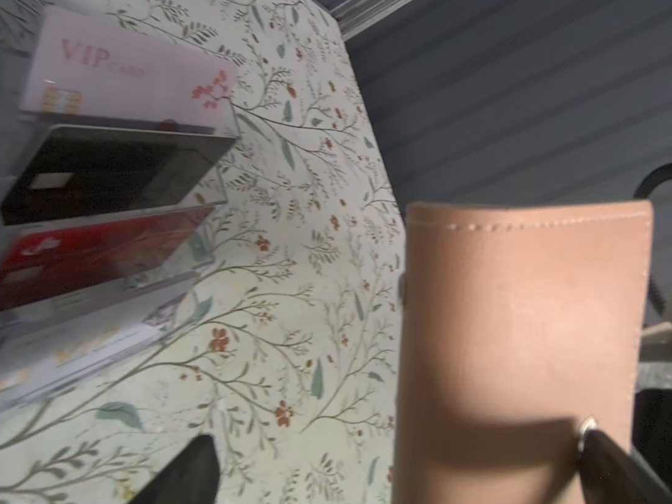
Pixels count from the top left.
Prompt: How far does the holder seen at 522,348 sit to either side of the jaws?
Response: It comes to 2.4 cm right.

